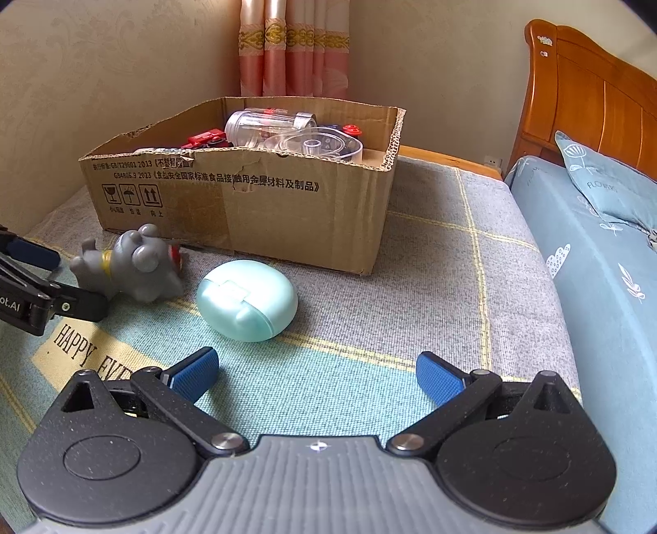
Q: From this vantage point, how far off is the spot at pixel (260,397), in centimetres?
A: Roughly 14.0 cm.
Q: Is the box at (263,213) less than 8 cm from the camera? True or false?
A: False.
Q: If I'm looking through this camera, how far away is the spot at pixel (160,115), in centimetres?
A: Approximately 45.6 cm.
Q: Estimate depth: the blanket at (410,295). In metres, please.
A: That's 0.194 m.
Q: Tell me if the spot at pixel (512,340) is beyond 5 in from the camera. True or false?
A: True.
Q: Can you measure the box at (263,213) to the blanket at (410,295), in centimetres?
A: I'd say 10.7 cm.
